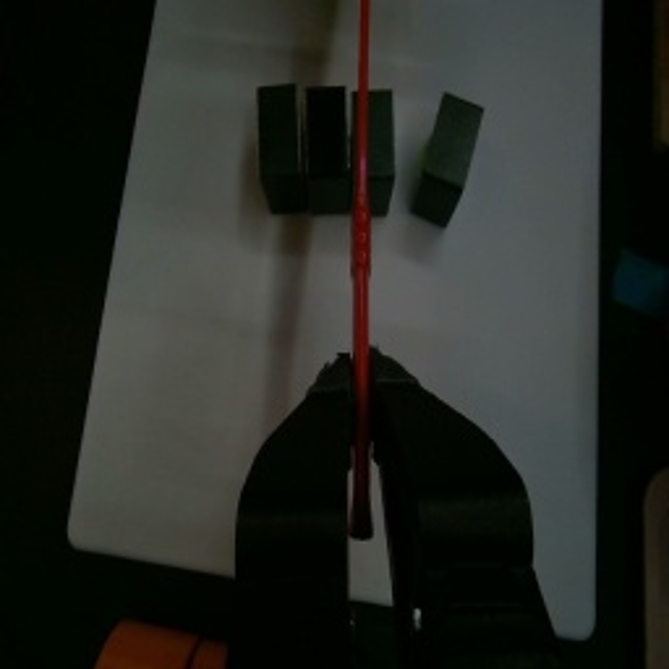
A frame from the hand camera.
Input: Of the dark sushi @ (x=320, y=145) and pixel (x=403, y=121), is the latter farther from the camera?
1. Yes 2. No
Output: 1.
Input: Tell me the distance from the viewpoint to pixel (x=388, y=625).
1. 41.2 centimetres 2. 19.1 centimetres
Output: 2.
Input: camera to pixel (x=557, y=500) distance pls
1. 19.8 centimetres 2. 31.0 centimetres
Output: 1.
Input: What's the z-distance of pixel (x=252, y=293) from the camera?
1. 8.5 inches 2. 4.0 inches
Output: 1.
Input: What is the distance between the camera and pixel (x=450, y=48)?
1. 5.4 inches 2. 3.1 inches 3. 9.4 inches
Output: 3.
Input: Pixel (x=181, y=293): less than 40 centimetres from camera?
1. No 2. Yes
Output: 2.
